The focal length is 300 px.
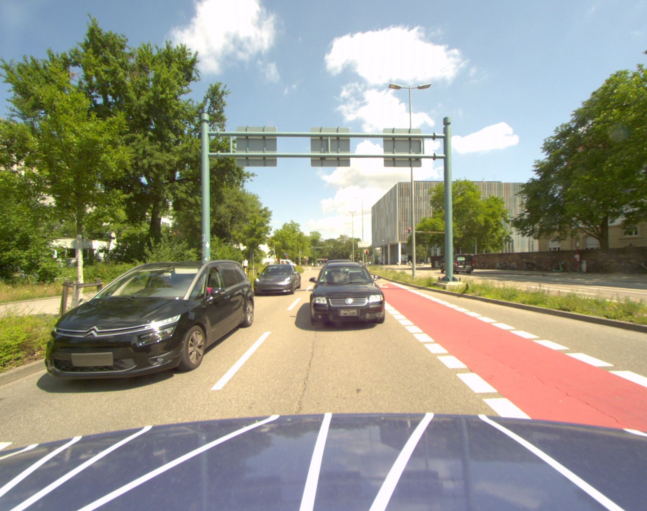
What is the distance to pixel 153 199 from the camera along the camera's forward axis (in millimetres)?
22496

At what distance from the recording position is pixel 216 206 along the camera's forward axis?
32095mm

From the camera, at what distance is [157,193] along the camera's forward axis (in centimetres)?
2167

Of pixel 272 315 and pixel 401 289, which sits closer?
pixel 272 315

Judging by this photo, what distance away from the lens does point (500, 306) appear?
28.9 feet

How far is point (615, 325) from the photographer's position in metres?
5.97

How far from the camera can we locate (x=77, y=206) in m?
6.50

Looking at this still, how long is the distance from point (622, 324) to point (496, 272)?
106 ft

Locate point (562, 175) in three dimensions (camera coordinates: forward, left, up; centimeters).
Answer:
(3268, -2615, 872)

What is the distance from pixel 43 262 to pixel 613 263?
40861 millimetres

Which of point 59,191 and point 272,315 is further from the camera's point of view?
point 272,315

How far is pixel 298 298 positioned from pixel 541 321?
8.95 meters

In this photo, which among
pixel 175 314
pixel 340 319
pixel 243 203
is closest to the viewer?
pixel 175 314

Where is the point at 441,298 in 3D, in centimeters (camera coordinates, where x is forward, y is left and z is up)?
(1144, -453, -166)

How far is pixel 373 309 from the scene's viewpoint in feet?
21.5

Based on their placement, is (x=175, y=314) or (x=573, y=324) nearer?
(x=175, y=314)

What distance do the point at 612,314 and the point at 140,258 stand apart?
1016 inches

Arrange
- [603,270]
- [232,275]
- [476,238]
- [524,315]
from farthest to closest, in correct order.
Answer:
1. [476,238]
2. [603,270]
3. [524,315]
4. [232,275]

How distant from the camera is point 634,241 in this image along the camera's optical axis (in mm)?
40278

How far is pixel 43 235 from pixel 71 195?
11.8 meters

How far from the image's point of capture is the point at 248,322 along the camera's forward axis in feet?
23.6

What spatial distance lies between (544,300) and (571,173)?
25.4 meters

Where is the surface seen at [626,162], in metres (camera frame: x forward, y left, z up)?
(22.28, -22.62, 6.91)
